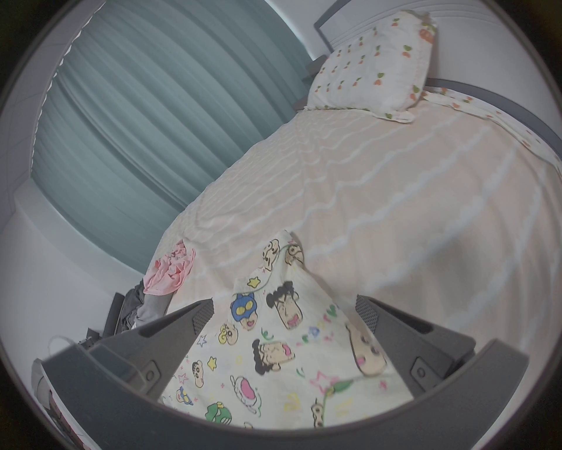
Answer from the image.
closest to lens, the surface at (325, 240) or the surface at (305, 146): the surface at (325, 240)
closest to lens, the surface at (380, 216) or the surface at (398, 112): the surface at (380, 216)
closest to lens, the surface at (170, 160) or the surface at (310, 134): the surface at (310, 134)
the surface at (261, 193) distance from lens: 16.9 inches
